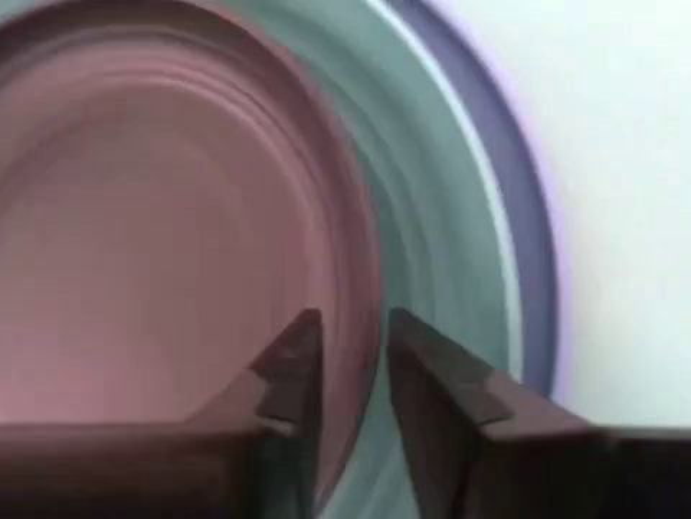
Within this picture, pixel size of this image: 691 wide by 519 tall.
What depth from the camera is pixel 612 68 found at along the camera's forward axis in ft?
0.485

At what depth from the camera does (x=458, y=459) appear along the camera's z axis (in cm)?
6.8

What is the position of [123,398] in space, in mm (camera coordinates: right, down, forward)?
(-72, 45, 144)

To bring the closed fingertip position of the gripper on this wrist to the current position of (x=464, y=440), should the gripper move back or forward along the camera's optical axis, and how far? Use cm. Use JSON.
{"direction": "back", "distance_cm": 4.3}

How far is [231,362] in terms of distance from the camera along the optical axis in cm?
14.0

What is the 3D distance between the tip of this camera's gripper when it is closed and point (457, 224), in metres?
0.052

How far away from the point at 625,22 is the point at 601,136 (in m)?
0.037

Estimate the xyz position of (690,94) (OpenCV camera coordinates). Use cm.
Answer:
(10.0, -4.8, 14.3)

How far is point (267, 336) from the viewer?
13.9 cm

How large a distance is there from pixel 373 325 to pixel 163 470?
0.100 metres

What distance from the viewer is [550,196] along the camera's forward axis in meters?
0.145

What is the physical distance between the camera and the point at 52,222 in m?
0.157

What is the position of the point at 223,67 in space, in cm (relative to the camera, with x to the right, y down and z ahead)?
(-3.9, -6.1, 14.6)

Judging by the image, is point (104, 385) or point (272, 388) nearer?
point (272, 388)

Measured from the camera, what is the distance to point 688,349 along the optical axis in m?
0.135

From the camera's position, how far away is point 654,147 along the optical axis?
14.3 cm

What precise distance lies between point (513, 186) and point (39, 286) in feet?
0.529

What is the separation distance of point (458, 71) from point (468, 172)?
34 millimetres

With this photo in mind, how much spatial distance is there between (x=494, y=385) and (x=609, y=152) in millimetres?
106

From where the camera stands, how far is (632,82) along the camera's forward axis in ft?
0.480

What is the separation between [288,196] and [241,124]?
0.029 m

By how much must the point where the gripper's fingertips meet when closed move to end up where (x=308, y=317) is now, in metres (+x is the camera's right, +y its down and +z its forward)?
(-0.010, -0.007, -0.011)

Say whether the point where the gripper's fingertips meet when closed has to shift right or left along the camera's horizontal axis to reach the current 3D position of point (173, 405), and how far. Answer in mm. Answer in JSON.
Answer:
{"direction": "left", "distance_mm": 56}

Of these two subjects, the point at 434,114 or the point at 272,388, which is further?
the point at 434,114
